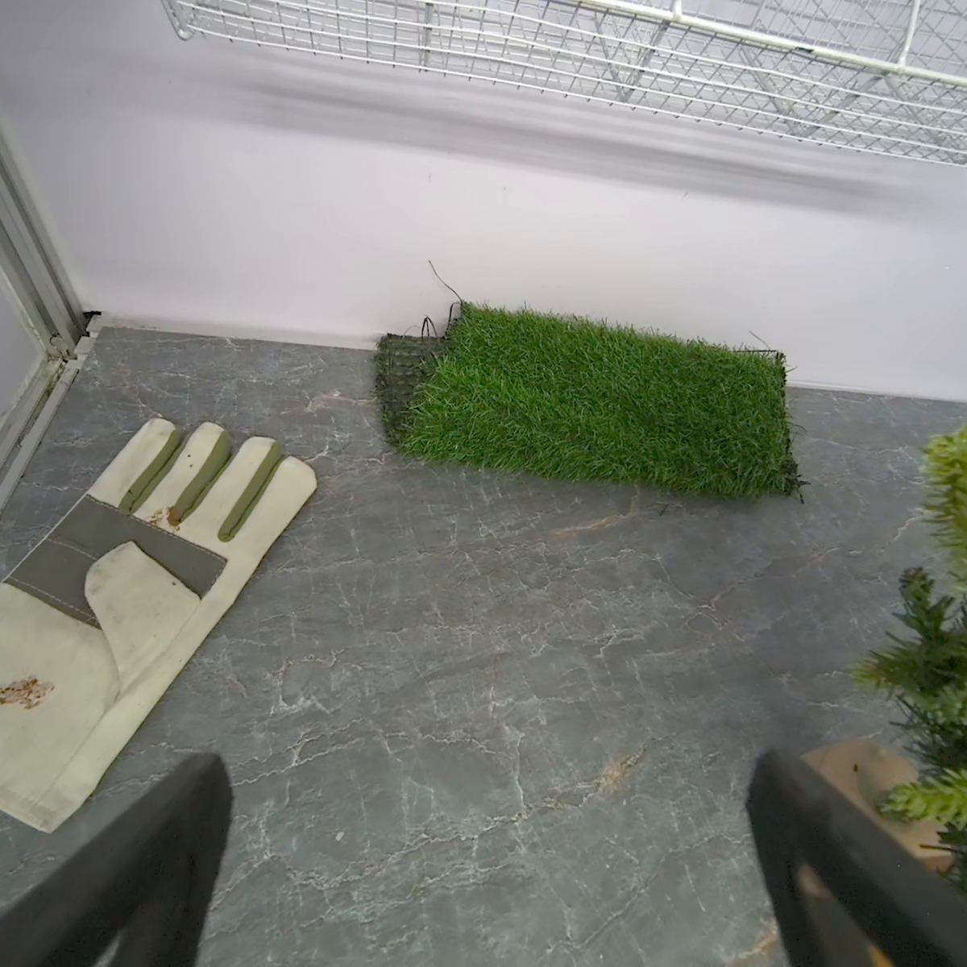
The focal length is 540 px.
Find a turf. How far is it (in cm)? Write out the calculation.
Position in the image: (570, 397)
Endpoints: (377, 371), (789, 428)
Span in pixels = sqrt((789 - 377)**2 + (428 - 371)**2) = 416 px
Physical span ~ 37.9 cm
Distance from the camera = focal length * physical span / span in pixels = 540 * 37.9 / 416 = 49.2 cm
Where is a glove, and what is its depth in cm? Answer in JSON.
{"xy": [22, 707], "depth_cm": 31.1}
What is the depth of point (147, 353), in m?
0.485
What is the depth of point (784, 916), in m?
0.085
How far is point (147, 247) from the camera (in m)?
0.480
